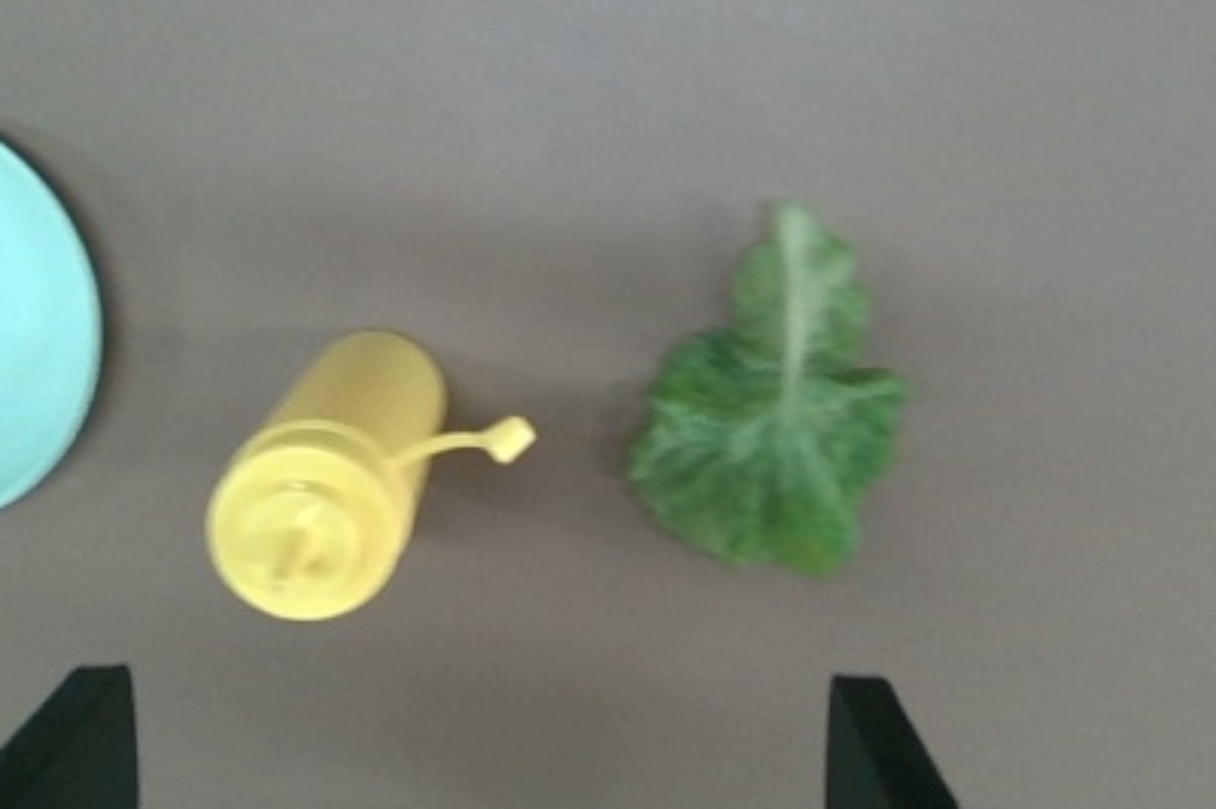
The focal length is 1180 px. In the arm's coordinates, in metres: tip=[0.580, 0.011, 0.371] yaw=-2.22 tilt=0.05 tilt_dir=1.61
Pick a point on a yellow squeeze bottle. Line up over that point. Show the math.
Yellow squeeze bottle: at (308, 527)
Spot straight below the gripper: (570, 285)
Error right in the picture: about -0.079 m
Error up in the picture: about -0.051 m
Picture right, in the arm's axes = (cos(yaw), sin(yaw)) = (cos(-2.22), sin(-2.22)) = (-0.605, -0.797)
Picture up, in the arm's axes = (-sin(yaw), cos(yaw)) = (0.797, -0.605)
Move = error right * picture right + error up * picture up = -0.079 * (-0.605, -0.797) + (-0.051) * (0.797, -0.605) = (0.007, 0.094) m
Goal = tip + move = (0.580, 0.011) + (0.007, 0.094) = (0.587, 0.105) m
Length of the move = sqrt(0.007^2 + 0.094^2) = 0.094 m
Already lined up (within 0.02 m)? 0.094 >= 0.02, so no
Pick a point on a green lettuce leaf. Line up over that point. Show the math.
Green lettuce leaf: at (761, 451)
Spot straight below the gripper: (570, 285)
Error right in the picture: about 0.086 m
Error up in the picture: about -0.074 m
Picture right, in the arm's axes = (cos(yaw), sin(yaw)) = (cos(-2.22), sin(-2.22)) = (-0.605, -0.797)
Picture up, in the arm's axes = (-sin(yaw), cos(yaw)) = (0.797, -0.605)
Move = error right * picture right + error up * picture up = 0.086 * (-0.605, -0.797) + (-0.074) * (0.797, -0.605) = (-0.111, -0.024) m
Goal = tip + move = (0.580, 0.011) + (-0.111, -0.024) = (0.469, -0.013) m
Length of the move = sqrt((-0.111)^2 + (-0.024)^2) = 0.114 m
Already lined up (within 0.02 m)? 0.114 >= 0.02, so no
